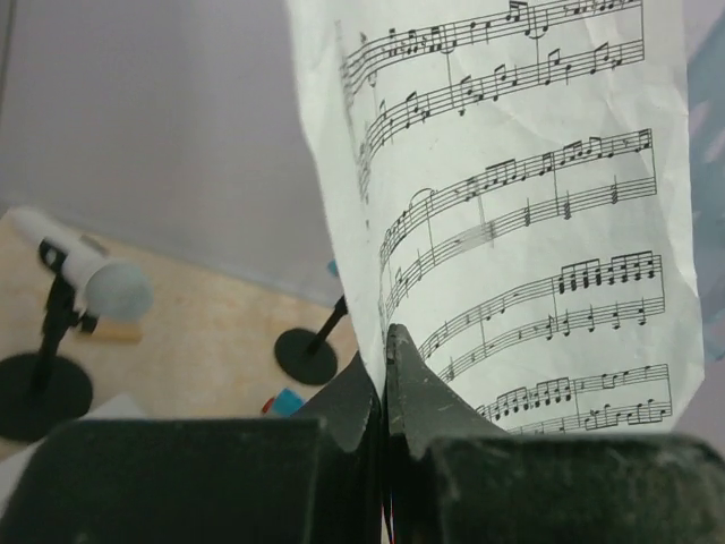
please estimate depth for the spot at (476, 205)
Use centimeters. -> about 15.5 centimeters
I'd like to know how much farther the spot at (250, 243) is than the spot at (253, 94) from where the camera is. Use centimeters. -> about 16.2 centimeters
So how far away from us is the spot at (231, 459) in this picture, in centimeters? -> about 3.3 centimeters
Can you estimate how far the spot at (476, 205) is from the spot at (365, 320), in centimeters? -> about 7.0 centimeters
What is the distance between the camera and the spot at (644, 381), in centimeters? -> about 18.1 centimeters
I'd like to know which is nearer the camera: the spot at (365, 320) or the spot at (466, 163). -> the spot at (365, 320)
